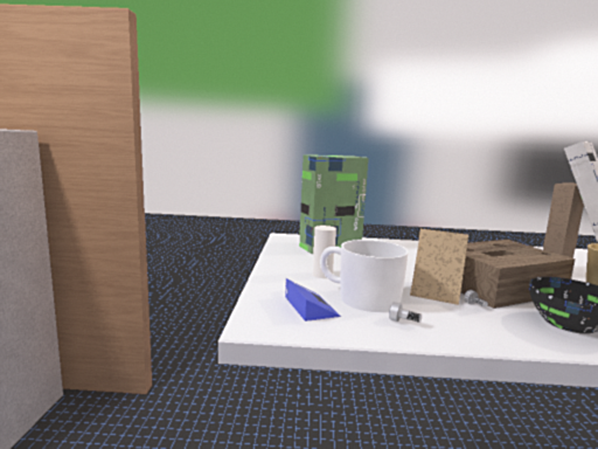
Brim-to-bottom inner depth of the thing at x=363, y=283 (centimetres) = 7.4
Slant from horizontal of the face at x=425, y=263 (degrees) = 64
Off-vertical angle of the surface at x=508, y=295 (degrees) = 0
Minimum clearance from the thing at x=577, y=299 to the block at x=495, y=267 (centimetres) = 1.5
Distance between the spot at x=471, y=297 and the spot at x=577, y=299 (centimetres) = 13.9
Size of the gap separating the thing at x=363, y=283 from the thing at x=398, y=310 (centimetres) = 1.2
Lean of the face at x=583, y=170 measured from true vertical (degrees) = 0
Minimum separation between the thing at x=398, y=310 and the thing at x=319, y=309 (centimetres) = 5.8
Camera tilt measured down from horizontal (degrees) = 12
